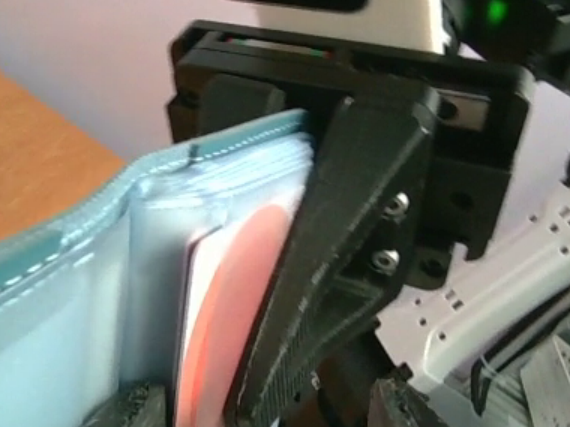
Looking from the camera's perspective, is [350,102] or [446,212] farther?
[446,212]

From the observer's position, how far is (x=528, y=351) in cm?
80.2

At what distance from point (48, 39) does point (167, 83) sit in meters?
0.162

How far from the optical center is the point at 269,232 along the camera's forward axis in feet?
0.385

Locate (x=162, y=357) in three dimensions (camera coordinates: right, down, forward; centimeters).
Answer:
(-1.9, 2.2, 9.0)

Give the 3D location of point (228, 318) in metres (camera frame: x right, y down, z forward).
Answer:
(-0.010, 0.019, 0.107)

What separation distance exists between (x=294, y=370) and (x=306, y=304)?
0.68 inches

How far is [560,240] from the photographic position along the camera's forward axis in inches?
17.25

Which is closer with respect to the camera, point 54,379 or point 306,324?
point 54,379

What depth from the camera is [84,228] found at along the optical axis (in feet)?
0.243

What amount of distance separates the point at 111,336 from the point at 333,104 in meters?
0.084

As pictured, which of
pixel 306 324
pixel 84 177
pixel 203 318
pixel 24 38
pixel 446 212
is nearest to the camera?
pixel 203 318

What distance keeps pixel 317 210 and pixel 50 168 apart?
0.580 meters

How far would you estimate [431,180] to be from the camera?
168mm

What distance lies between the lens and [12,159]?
0.612 m

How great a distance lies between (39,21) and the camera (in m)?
0.722

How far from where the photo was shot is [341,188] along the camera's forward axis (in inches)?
5.13

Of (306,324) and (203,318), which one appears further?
(306,324)

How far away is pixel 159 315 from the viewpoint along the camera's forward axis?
0.288 ft

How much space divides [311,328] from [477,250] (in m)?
0.066

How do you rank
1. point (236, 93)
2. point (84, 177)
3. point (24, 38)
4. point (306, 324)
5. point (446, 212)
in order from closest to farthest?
point (306, 324), point (236, 93), point (446, 212), point (84, 177), point (24, 38)

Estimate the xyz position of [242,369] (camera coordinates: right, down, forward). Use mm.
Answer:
(-9, 31, 116)

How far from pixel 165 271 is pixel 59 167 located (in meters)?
0.618
